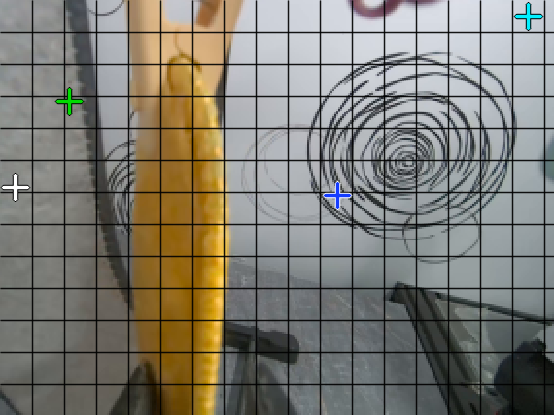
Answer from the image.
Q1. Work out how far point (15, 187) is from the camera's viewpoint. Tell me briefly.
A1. Depth: 9.2 cm.

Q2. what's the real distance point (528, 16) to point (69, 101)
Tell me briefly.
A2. 66.6 cm

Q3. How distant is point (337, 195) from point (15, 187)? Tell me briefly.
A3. Looks like 61.3 cm.

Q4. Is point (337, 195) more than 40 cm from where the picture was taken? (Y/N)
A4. Y.

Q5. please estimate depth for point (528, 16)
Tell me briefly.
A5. It's about 56.0 cm away.

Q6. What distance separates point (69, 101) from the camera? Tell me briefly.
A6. Around 8.9 cm.

